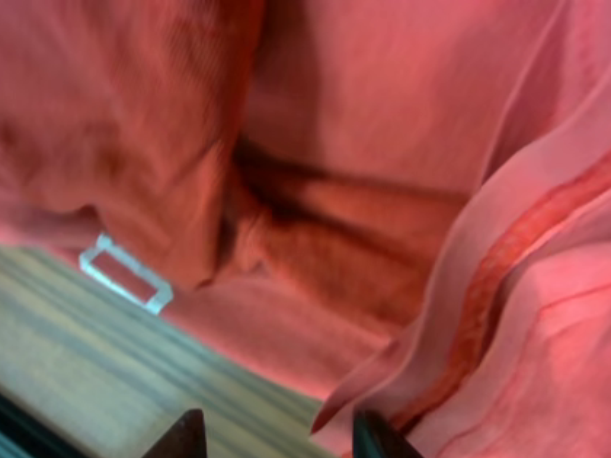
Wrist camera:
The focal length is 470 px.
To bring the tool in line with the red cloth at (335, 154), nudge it right.
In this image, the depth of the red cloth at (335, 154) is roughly 112 millimeters.
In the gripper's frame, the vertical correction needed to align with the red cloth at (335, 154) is 47 millimeters up.
